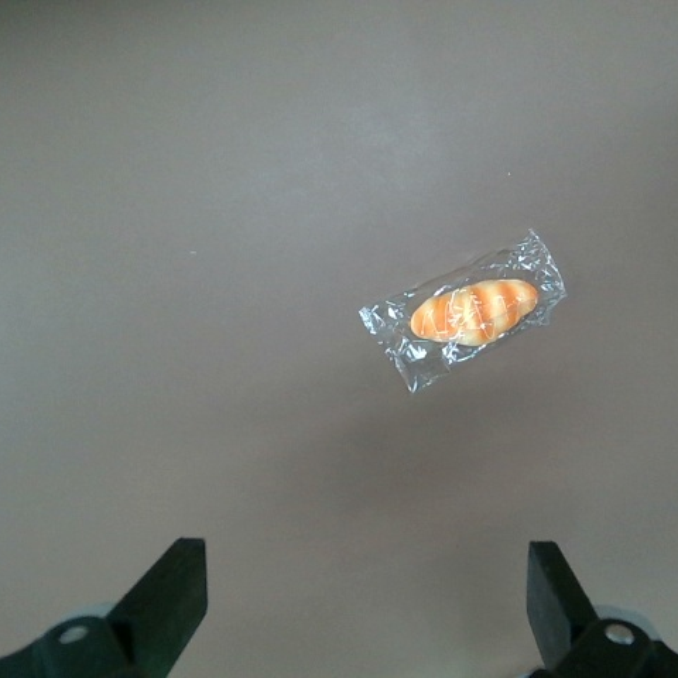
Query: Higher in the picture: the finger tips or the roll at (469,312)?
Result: the roll at (469,312)
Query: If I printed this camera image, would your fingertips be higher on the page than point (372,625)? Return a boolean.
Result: true
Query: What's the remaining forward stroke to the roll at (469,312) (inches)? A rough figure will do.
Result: about 16 inches
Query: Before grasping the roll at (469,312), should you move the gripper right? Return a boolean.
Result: true
